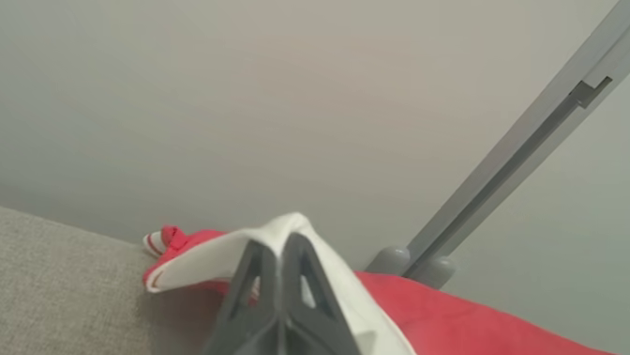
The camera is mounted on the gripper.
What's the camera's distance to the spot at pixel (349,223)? Estimated at 0.545 m.
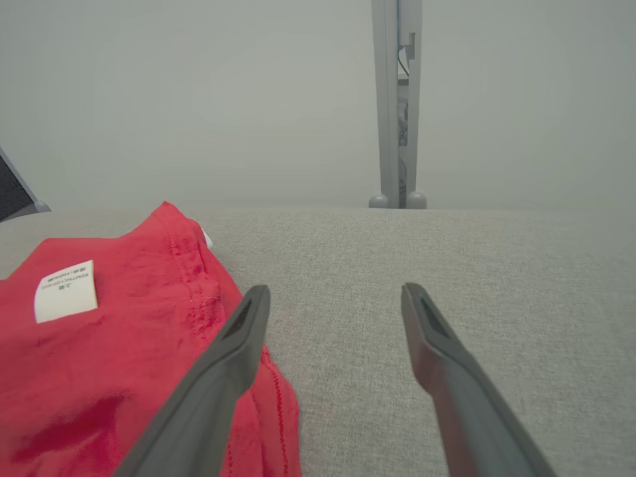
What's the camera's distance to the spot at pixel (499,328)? Estimated at 0.199 m.
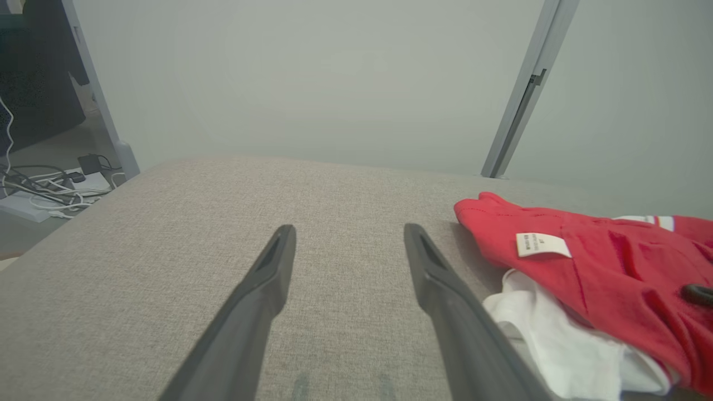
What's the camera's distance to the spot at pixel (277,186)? Estimated at 0.341 m.
